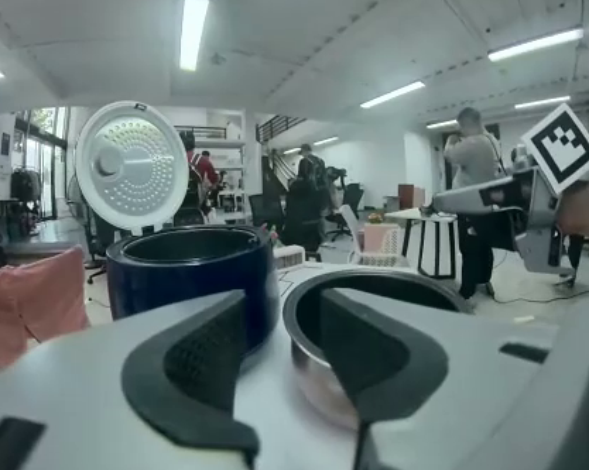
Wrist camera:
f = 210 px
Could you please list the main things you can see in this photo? There is a rice cooker with its lid up, a metal pot, black gripper fingers, a robot arm with a square marker, tables, chairs, shelves and several people.
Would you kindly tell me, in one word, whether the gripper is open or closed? Open
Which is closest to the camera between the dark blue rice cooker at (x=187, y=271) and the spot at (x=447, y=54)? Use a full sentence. The dark blue rice cooker at (x=187, y=271) and the spot at (x=447, y=54) differ in depth, and the closer of them is the dark blue rice cooker at (x=187, y=271).
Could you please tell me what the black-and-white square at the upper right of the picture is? A printed fiducial marker
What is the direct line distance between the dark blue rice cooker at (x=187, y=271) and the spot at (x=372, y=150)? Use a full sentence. The estimated distance from the spot at (x=372, y=150) to the dark blue rice cooker at (x=187, y=271) is 5.33m.
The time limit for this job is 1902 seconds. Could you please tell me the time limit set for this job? 1902 seconds
